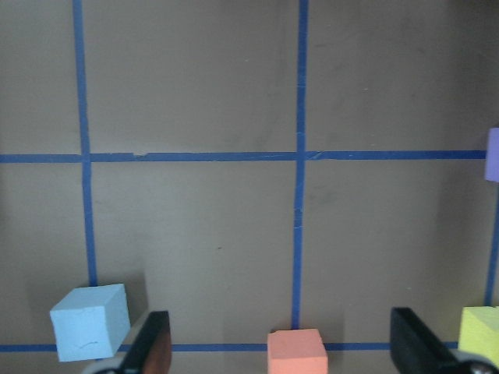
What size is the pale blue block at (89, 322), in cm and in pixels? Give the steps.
True span ≈ 7.9 cm
Opposite edges: (85, 288), (95, 358)
Apparent span = √((95 - 85)² + (358 - 288)²) = 71 px
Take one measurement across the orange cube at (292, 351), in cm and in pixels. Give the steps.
True span ≈ 6.4 cm
Opposite edges: (267, 351), (325, 351)
Apparent span = 325 - 267 = 58 px
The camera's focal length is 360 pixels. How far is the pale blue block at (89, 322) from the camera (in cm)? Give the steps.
Distance from the camera = focal length × true span / apparent span = 360 × 7.9 / 71 = 40.1 cm
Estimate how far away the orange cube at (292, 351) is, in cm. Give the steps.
Distance from the camera = focal length × true span / apparent span = 360 × 6.4 / 58 = 39.7 cm
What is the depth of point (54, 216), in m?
0.426
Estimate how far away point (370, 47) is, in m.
0.395
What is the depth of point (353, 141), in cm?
41.2
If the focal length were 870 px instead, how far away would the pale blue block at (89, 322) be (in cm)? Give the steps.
Distance from the camera = focal length × true span / apparent span = 870 × 7.9 / 71 = 96.8 cm
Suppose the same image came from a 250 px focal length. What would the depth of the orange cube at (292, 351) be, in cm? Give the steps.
Distance from the camera = focal length × true span / apparent span = 250 × 6.4 / 58 = 27.6 cm
